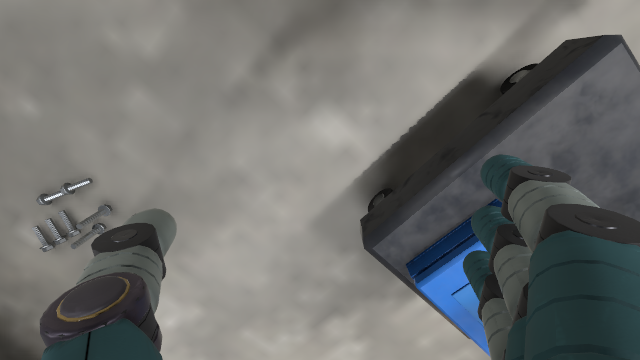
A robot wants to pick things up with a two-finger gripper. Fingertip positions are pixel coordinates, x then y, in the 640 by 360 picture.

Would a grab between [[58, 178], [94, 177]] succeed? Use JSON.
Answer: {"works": false, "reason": "slips"}

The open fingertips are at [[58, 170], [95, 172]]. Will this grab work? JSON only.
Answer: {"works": false, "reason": "misses"}

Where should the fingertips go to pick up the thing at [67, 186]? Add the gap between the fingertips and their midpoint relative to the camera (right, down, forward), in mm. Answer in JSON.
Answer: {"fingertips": [[52, 181], [87, 196]], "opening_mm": 75, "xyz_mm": [-552, 20, 628]}

